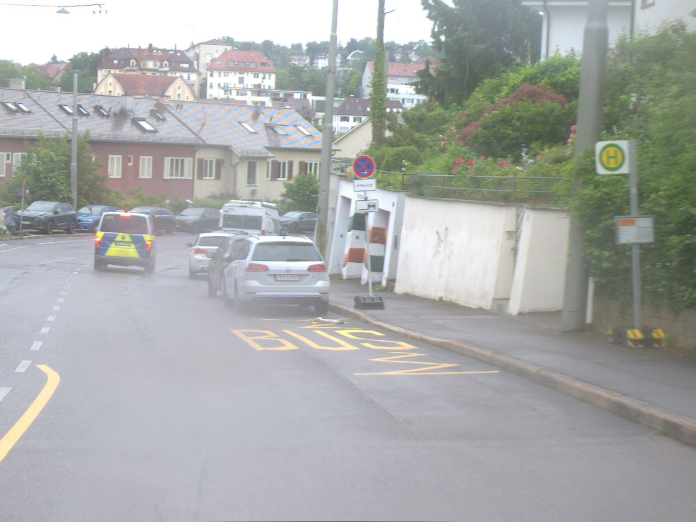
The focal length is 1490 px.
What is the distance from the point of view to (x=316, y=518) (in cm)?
828

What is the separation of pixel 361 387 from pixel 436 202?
59.5ft

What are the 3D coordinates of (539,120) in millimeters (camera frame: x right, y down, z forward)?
(4345, -3175, 33959)

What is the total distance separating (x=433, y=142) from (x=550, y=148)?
525 inches

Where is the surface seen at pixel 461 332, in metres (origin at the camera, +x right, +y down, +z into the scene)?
(1.66, 1.04, 21.80)

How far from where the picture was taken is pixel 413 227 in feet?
119

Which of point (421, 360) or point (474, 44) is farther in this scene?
point (474, 44)

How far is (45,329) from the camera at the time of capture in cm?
2297

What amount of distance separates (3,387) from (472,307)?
47.6 feet

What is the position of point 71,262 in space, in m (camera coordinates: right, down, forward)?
(-8.64, 0.06, 46.42)

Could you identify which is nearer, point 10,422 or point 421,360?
point 10,422

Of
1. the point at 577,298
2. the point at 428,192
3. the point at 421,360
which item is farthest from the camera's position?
the point at 428,192

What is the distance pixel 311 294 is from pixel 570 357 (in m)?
10.6

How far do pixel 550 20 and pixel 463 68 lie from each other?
4430 millimetres

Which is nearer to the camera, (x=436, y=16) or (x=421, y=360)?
(x=421, y=360)

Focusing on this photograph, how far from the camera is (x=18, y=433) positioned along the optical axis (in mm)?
11663

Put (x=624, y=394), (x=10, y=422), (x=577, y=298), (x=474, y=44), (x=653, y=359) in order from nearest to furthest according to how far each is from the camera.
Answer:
(x=10, y=422) → (x=624, y=394) → (x=653, y=359) → (x=577, y=298) → (x=474, y=44)

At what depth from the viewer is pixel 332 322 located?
82.3 feet

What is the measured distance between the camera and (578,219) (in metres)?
25.0

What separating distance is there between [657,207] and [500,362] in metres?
3.11

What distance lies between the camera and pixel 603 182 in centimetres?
2069

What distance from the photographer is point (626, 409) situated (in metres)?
12.7

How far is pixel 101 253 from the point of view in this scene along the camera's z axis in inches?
1833
